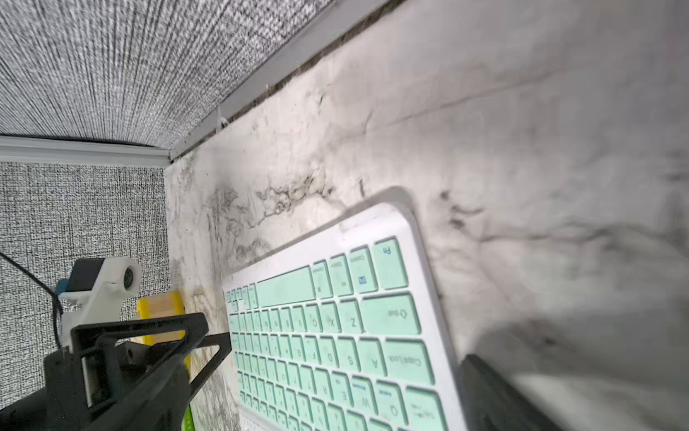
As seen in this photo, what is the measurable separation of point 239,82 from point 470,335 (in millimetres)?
255

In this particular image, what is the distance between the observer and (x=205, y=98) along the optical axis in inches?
11.64

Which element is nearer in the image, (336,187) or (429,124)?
(429,124)

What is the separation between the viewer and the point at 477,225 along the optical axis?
94mm

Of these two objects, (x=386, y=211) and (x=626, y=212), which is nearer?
(x=626, y=212)

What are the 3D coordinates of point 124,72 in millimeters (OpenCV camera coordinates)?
(-207, -126, 249)

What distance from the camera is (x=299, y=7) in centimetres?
16.1

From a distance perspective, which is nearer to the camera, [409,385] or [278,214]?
[409,385]

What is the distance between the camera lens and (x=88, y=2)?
0.534 feet

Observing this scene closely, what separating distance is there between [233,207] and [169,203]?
0.37 metres

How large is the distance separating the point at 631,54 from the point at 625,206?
32 millimetres

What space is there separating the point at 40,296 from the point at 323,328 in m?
0.64

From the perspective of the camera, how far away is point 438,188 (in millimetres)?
104

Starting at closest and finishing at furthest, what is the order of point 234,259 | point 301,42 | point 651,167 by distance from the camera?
1. point 651,167
2. point 301,42
3. point 234,259

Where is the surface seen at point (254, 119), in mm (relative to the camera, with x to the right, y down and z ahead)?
(-73, -73, 223)

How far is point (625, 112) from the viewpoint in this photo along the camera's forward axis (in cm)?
6.9

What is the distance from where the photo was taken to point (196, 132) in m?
0.39

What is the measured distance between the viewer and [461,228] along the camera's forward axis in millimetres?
98

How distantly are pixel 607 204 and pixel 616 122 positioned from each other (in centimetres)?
1.8

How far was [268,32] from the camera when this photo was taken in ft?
0.60

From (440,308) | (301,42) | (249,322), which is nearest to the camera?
(440,308)

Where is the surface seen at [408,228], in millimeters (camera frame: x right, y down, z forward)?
(25, 5, 110)

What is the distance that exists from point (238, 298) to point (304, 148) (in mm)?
158
